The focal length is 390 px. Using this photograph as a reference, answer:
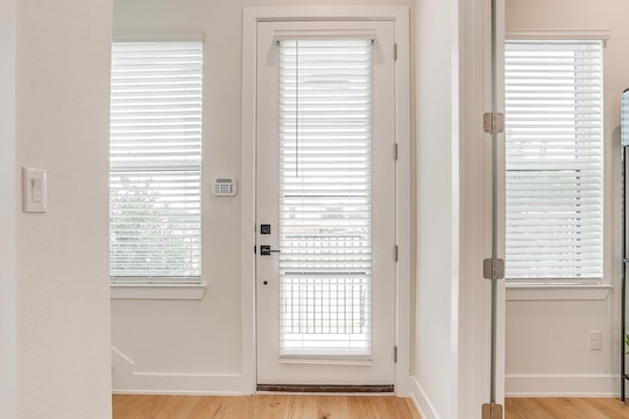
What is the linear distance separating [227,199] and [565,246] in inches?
92.6

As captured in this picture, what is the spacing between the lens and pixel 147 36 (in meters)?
2.79

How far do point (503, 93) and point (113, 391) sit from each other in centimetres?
299

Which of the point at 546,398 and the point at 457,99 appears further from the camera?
the point at 546,398

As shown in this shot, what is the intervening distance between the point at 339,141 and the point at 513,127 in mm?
1211

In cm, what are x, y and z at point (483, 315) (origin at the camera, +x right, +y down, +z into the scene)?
(74, 47, 168)

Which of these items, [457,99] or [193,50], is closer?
[457,99]

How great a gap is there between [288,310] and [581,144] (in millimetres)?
2325

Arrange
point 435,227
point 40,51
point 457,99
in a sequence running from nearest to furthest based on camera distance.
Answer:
1. point 40,51
2. point 457,99
3. point 435,227

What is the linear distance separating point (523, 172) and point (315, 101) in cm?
153

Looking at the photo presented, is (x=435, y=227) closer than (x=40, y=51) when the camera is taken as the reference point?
No

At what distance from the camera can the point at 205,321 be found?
8.91 feet

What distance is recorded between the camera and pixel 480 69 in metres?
1.71

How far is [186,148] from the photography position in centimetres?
277

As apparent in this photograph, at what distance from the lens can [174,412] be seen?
7.96ft

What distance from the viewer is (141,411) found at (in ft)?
8.05

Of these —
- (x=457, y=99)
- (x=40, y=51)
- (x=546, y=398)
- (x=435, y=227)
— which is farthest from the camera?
(x=546, y=398)

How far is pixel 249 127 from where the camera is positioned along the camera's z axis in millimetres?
2724

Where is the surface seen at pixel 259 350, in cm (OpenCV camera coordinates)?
(-38, 98, 268)

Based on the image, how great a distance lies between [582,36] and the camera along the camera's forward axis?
268 centimetres

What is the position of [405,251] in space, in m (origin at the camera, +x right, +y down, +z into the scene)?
(0.62, 0.29, 2.65)

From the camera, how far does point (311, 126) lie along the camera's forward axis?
2.73 meters

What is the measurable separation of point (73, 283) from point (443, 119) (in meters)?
1.77
